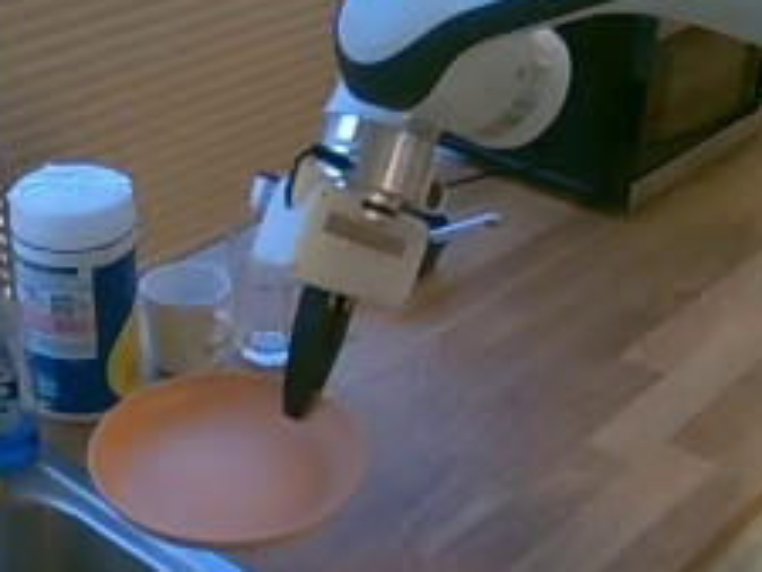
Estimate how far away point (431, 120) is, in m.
0.910
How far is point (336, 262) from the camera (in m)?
0.996
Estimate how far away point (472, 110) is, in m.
0.903
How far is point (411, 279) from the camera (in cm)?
109.8
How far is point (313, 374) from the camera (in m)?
1.029
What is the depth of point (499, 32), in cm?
82.5
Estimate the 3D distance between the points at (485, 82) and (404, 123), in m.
0.102
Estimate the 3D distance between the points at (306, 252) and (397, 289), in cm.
15.5
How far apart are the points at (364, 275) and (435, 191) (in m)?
0.092
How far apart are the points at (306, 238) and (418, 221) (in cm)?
14.6
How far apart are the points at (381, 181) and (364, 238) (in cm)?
5.5
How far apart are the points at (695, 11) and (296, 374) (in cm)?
39.2
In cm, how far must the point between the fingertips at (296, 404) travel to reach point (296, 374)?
2.6
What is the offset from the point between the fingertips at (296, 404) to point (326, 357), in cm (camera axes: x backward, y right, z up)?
0.6, 2.3, 3.6
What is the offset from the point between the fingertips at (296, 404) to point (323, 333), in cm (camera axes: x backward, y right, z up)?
2.0, 1.9, 5.4
